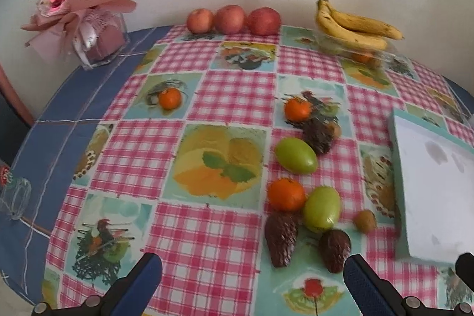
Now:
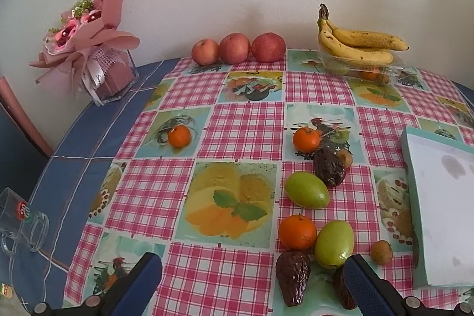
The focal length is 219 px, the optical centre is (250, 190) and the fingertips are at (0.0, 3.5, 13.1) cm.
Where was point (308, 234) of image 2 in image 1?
[298, 198]
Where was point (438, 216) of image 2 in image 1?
[420, 195]
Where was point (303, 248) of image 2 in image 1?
[292, 210]
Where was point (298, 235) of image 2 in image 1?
[288, 198]
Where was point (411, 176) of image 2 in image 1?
[396, 156]
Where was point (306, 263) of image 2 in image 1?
[295, 225]
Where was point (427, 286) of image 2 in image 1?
[408, 260]
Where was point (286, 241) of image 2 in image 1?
[275, 203]
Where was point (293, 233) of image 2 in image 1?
[283, 196]
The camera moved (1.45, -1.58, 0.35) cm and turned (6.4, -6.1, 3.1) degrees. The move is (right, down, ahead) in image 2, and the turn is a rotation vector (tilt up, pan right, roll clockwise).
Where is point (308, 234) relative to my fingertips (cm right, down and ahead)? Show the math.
Match in image 1: (298, 198)
Lens distortion: too large to triangulate
Depth by eye ~ 20.3 cm
Right of the camera ~ 5.6 cm
Down from the camera ~ 4.3 cm
From the fingertips = (right, down, depth) - fingertips = (5.6, 4.3, 20.3) - (0.0, 3.5, 13.1) = (5.6, 0.8, 7.2) cm
Between the fingers? no
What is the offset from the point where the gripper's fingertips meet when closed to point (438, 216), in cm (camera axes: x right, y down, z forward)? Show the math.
Match in image 1: (420, 195)
Lens distortion: too large to triangulate
Depth by eye ~ 21.4 cm
Right of the camera ~ 25.5 cm
Down from the camera ~ 3.5 cm
From the fingertips = (right, down, depth) - fingertips = (25.5, 3.5, 21.4) - (0.0, 3.5, 13.1) = (25.5, 0.0, 8.3) cm
Between the fingers? no
